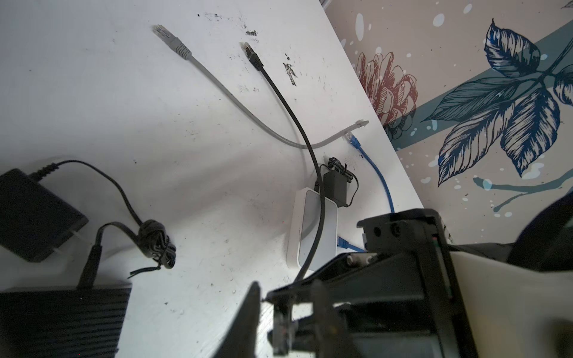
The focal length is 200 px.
Input: Sorting detections by x ascending, would the black ribbed box at pixel (61, 322) come before or after an object sitting exactly at the image centre?
Output: Before
Input: Which image half, right or left, should the arm drop a lid in so it is on the other side from the part of the black ribbed box at pixel (61, 322)?
Output: Right
